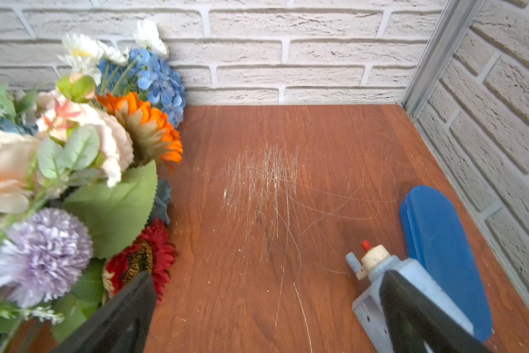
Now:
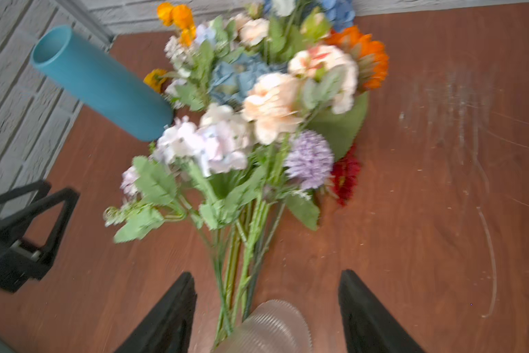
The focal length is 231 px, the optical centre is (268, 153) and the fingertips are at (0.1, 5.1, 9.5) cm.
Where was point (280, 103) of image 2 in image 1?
out of view
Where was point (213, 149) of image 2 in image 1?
out of view
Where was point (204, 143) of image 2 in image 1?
out of view
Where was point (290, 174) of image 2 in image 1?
out of view
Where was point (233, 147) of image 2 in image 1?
out of view
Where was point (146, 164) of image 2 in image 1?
out of view
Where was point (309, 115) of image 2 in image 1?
[62, 189]
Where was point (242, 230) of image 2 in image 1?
out of view
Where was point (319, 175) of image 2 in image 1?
[44, 276]
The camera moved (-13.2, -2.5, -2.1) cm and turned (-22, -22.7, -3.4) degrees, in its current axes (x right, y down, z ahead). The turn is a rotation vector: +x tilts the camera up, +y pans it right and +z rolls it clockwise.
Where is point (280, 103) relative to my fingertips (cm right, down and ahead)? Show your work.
Match in image 1: out of view, so can't triangulate
Estimated depth ~ 23.0 cm
Right of the camera ~ 1.2 cm
Down from the camera ~ -4.6 cm
From the fingertips = (right, down, depth) - fingertips = (1.2, -4.6, 23.0) - (0.1, 5.1, 9.5) = (1.1, -9.7, 13.5) cm
Would closing now pinch that exact spot? no
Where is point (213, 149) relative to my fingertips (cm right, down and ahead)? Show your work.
Match in image 1: out of view, so can't triangulate
Estimated depth ~ 22.4 cm
Right of the camera = (x - centre x) * depth / focal length = (213 - 268) * 22.4 / 231 = -5.3 cm
Down from the camera = (y - centre y) * depth / focal length = (149 - 153) * 22.4 / 231 = -0.4 cm
From the fingertips = (right, down, depth) - fingertips = (-5.3, -0.4, 22.4) - (0.1, 5.1, 9.5) = (-5.4, -5.5, 12.9) cm
Would closing now pinch that exact spot? no
